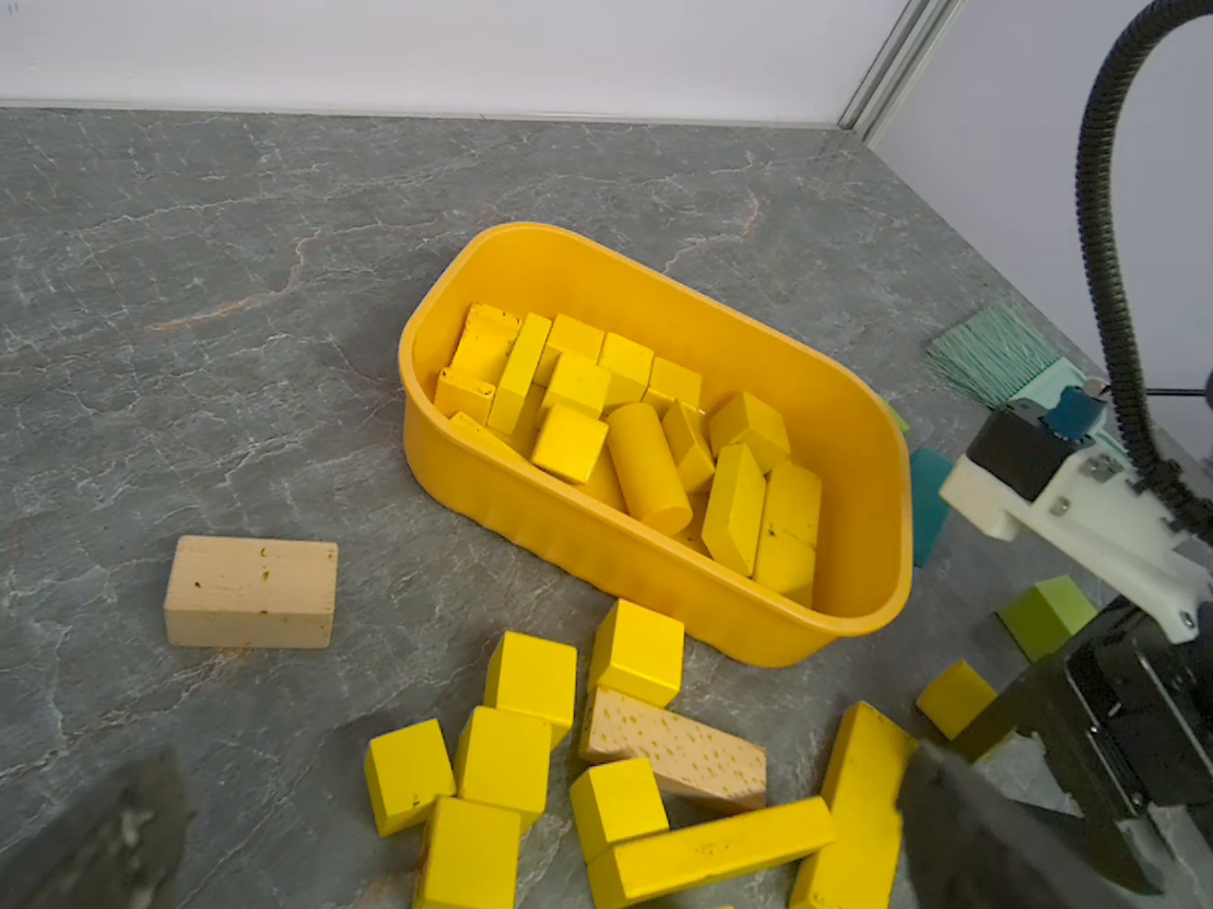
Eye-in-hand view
**Question:** With the plain tan wooden block seen at [252, 592] as the goal, is the required motion of the green wooden cube seen at [1047, 615] to the left or to the right in the image?
[A] left
[B] right
**Answer:** A

**Question:** With the yellow-orange oval plastic tub seen at [529, 269] as reference, select right or left: where is the plain tan wooden block seen at [252, 592] in the image?
[A] right
[B] left
**Answer:** B

**Question:** To get to the yellow-orange oval plastic tub seen at [529, 269], which way along the depth axis does the plain tan wooden block seen at [252, 592] move, closer to the camera or farther from it?
[A] closer
[B] farther
**Answer:** B

